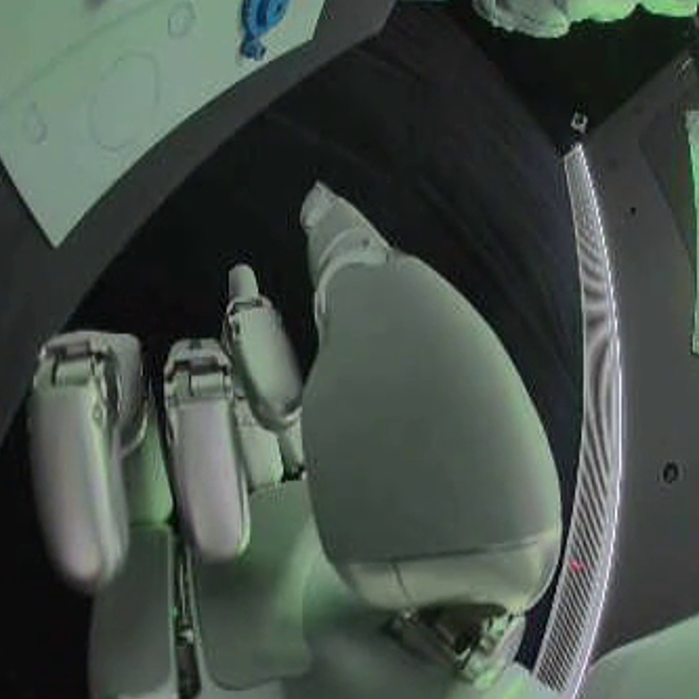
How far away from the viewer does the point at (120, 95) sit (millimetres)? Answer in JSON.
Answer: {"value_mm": 121}
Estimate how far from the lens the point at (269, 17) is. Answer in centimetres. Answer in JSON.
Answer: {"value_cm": 18.3}
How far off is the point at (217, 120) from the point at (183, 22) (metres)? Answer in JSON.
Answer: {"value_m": 0.145}
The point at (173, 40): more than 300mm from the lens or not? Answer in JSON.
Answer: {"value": false}
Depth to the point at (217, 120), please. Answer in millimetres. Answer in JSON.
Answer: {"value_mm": 264}
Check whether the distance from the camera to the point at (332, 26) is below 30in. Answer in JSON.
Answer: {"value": true}
